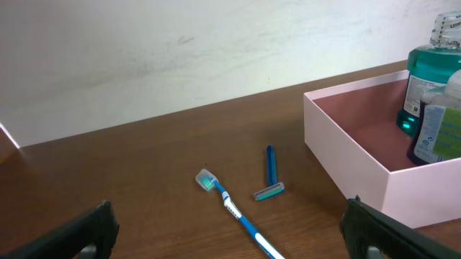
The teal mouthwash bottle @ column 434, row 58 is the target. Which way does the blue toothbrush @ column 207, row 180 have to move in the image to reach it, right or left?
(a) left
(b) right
b
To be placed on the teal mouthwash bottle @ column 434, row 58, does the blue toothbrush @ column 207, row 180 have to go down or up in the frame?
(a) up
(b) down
a
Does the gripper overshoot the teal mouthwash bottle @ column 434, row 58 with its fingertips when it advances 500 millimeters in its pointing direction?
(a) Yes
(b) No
a
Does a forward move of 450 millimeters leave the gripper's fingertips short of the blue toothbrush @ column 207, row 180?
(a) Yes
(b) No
b
